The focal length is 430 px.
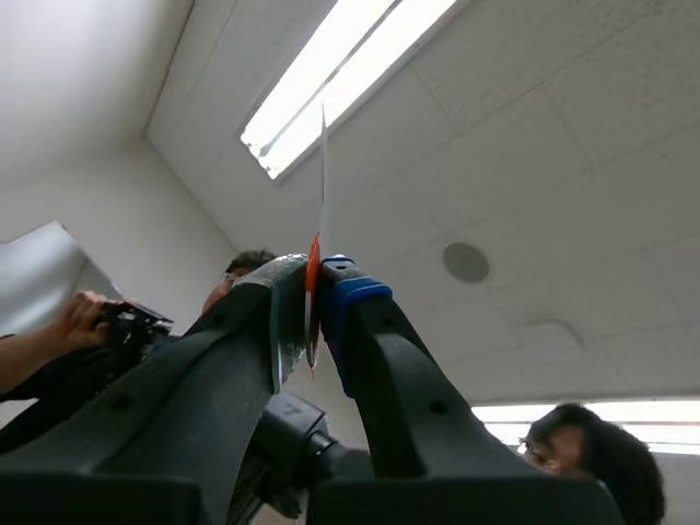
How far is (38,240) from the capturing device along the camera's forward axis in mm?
2081

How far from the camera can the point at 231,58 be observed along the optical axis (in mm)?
1647

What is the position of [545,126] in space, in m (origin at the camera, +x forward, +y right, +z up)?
(1.138, 0.504, 0.358)

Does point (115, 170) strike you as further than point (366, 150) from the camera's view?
Yes

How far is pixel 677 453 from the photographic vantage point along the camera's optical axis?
157.5 cm

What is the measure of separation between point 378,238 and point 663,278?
96.5 centimetres

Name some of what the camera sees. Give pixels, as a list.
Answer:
- thin white strip (322, 164)

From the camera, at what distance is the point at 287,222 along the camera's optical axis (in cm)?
205.5

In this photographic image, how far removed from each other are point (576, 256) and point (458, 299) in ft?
1.67

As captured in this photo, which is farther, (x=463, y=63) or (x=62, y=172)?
(x=62, y=172)

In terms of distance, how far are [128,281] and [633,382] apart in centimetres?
230.3

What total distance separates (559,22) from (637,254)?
26.06 inches

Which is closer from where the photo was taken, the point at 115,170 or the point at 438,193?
the point at 438,193

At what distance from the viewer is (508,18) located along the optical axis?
1.04 m

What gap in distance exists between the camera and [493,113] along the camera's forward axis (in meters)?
1.20

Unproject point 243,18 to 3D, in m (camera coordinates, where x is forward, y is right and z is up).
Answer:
(1.503, -0.403, 0.858)

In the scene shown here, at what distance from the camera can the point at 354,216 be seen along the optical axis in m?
1.76

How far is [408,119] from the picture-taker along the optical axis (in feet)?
4.46
